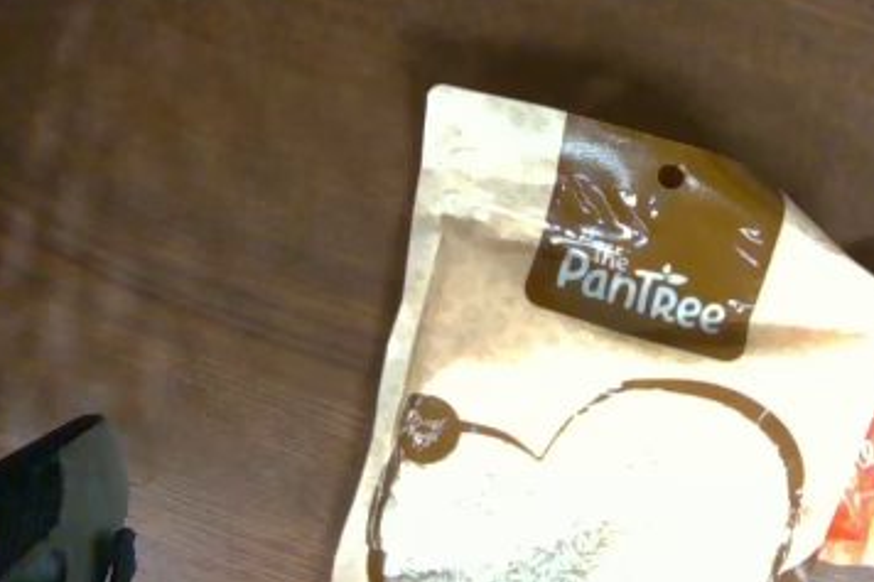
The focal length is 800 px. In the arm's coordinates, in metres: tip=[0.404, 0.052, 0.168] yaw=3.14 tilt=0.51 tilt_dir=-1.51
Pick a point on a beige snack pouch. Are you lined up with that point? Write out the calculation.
Beige snack pouch: pixel (644, 335)
Going straight down, the gripper lands at: (536, 307)
Error right in the picture ≈ 0.033 m
Error up in the picture ≈ -0.007 m
Picture right, in the arm's axes = (cos(yaw), sin(yaw)) = (cos(3.14), sin(3.14)) = (-1.000, 0.002)
Picture up, in the arm's axes = (-sin(yaw), cos(yaw)) = (-0.002, -1.000)
Move = error right × picture right + error up × picture up = 0.033 × (-1.000, 0.002) + (-0.007) × (-0.002, -1.000) = (-0.033, 0.007) m
Goal = tip + move = (0.404, 0.052) + (-0.033, 0.007) = (0.371, 0.059) m
Length of the move = √((-0.033)² + 0.007²) = 0.034 m
Lined up (within 0.02 m)? 0.034 ≥ 0.02, so no
